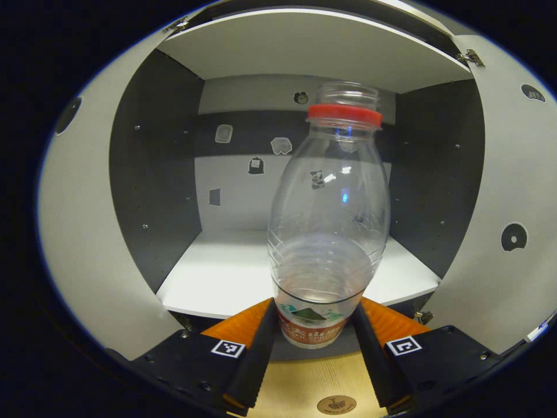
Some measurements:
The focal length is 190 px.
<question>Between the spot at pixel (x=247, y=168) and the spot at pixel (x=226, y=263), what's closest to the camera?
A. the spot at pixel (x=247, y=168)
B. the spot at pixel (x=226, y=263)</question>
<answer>B.</answer>
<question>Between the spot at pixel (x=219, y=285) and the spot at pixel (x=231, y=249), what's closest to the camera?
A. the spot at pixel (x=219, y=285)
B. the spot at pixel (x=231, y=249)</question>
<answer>A.</answer>
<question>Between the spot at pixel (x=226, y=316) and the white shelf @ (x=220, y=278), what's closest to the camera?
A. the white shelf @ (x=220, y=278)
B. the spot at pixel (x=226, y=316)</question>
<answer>B.</answer>
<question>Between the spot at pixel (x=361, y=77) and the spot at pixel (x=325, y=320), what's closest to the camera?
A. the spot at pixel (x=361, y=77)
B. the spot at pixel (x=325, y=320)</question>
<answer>B.</answer>
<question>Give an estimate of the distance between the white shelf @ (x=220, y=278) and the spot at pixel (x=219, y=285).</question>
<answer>17 mm</answer>
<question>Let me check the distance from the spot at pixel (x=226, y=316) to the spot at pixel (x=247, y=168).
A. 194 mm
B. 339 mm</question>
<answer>B.</answer>
